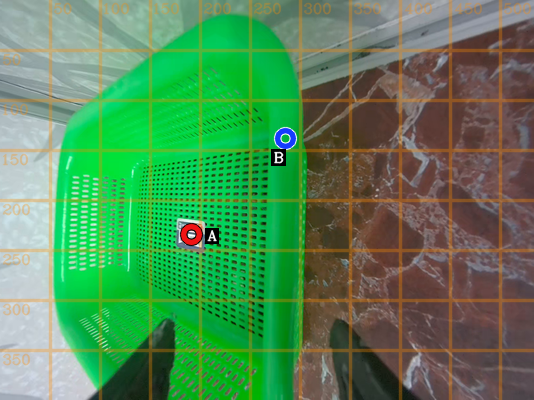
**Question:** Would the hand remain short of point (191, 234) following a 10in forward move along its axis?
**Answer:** no

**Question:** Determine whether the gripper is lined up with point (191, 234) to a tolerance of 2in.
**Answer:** no

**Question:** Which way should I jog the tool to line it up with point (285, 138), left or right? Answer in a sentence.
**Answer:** Aligning the TCP with point (285, 138) requires a shift to the right.

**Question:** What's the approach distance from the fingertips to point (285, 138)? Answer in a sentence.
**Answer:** Point (285, 138) lies ahead of the gripper tips, along the gripper axis, by 1.6in.

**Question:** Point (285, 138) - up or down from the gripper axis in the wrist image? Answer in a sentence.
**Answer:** In the camera picture, the vertical way to aim at point (285, 138) is up.

